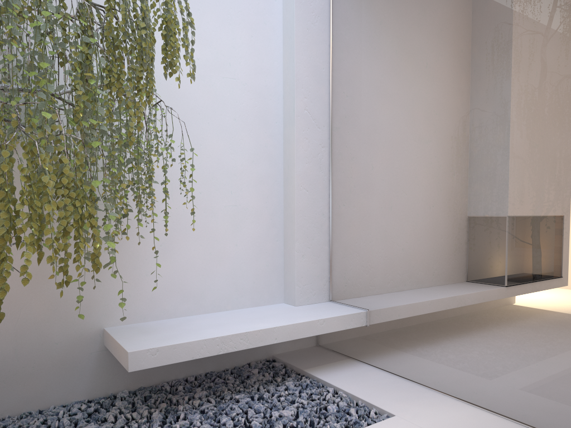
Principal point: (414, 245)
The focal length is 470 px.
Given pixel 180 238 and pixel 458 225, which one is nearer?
pixel 458 225

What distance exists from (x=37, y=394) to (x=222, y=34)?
245 centimetres

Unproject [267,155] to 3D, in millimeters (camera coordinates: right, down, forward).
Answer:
(-1115, -665, 3443)

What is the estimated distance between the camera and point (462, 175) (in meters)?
2.58

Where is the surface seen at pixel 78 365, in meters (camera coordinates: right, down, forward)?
(-1.97, 0.70, 2.75)

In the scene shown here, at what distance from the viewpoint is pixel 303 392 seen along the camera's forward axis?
287 cm

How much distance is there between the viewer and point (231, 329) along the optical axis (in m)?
2.76

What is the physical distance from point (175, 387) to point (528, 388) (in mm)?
2171

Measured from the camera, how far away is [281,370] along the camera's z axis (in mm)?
3272

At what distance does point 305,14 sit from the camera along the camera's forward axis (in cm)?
338

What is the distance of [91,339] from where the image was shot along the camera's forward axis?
2.78m

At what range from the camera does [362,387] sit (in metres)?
2.87

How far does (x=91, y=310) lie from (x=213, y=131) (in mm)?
1336

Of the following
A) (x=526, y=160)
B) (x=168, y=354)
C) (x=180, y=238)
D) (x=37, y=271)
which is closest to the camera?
(x=526, y=160)

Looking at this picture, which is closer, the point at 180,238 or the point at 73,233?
the point at 73,233

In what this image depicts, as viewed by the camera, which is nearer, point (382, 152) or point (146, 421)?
point (146, 421)

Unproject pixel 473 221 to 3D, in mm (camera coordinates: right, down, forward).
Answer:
(299, -131, 2540)

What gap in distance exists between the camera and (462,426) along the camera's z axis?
2337mm

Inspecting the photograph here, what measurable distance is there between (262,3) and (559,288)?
290cm

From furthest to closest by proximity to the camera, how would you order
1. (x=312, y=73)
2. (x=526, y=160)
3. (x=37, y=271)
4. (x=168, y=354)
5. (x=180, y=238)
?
(x=312, y=73), (x=180, y=238), (x=37, y=271), (x=168, y=354), (x=526, y=160)

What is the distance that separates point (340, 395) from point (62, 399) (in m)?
1.59

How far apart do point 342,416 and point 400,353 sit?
61cm

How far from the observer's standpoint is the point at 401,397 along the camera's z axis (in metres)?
2.71
